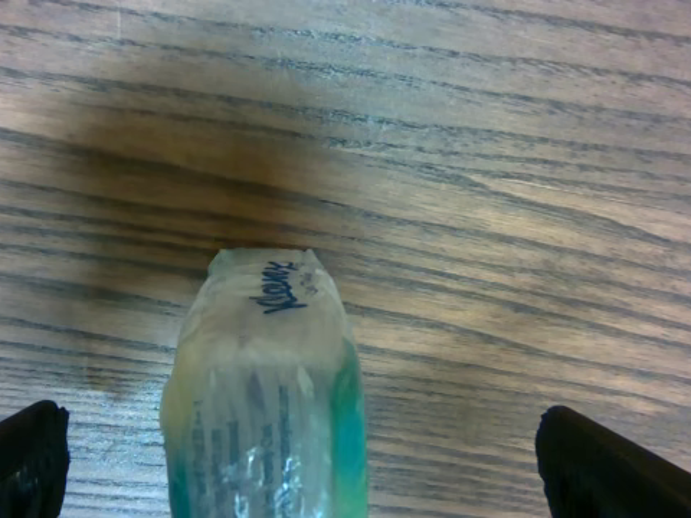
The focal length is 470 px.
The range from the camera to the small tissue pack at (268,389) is 60 mm.
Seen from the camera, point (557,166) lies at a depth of 114 mm.
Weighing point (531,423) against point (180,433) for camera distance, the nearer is point (180,433).
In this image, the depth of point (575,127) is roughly 112 mm.
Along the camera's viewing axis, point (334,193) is 106 mm out.
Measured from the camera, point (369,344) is 116 mm away.
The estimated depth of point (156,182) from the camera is 98 mm.
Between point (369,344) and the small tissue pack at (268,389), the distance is 59 mm.
